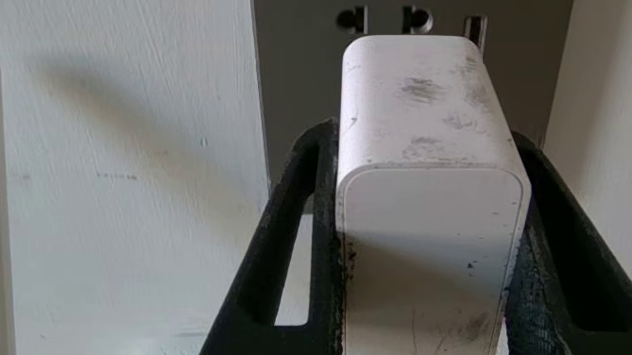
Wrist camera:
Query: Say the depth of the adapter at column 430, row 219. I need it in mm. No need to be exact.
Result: The depth is 94 millimetres.
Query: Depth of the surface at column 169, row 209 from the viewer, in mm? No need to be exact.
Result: 208 millimetres or so.
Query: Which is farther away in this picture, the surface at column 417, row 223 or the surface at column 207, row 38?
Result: The surface at column 207, row 38 is the more distant one.
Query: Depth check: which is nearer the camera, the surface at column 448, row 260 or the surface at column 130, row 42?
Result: The surface at column 448, row 260, I think.
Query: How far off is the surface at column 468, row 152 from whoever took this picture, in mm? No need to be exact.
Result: Close to 91 millimetres.
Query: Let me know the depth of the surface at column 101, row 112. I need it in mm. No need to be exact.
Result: Looks like 191 millimetres.
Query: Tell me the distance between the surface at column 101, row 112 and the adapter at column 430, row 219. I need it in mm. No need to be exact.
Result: Roughly 129 millimetres.
